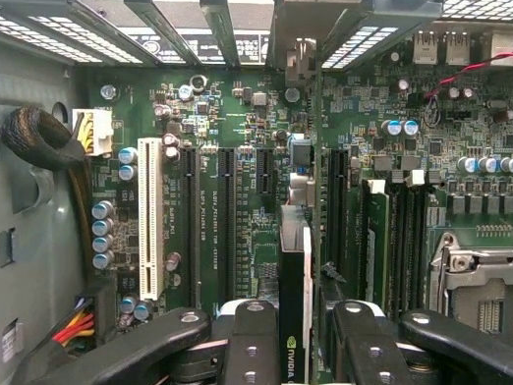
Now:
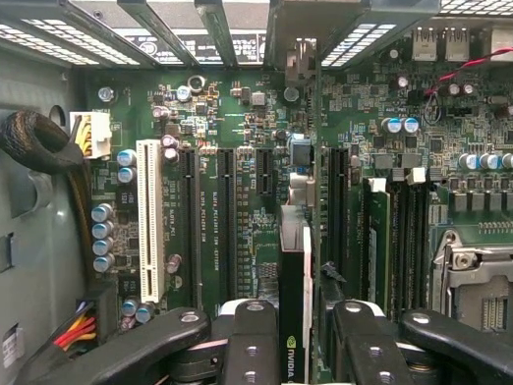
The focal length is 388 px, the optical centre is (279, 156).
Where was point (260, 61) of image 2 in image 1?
[262, 62]
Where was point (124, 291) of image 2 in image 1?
[123, 288]
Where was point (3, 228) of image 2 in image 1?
[4, 223]
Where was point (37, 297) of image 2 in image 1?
[37, 292]
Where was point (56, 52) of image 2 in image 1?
[60, 49]
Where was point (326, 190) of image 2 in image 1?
[326, 190]
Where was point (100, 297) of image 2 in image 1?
[99, 293]
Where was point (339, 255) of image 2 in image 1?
[337, 256]
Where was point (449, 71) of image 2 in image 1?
[449, 74]
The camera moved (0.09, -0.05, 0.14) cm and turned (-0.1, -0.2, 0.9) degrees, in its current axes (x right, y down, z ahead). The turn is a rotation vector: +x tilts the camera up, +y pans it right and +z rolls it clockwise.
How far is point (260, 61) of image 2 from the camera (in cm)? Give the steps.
In image 1: (262, 62)
Lens distortion: small
Without the rotation = (262, 62) rotated by (0.1, 0.2, -0.9) degrees = (262, 62)
Disparity in x = 262 - 260 = 2 px, too small to triangulate
Depth by eye ≈ 20.3 cm
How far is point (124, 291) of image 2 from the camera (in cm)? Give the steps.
In image 1: (123, 288)
Lens distortion: small
Without the rotation = (123, 288) rotated by (0.1, 0.2, -0.9) degrees = (127, 289)
Disparity in x = 127 - 124 = 3 px, too small to triangulate
Depth by eye ≈ 21.2 cm
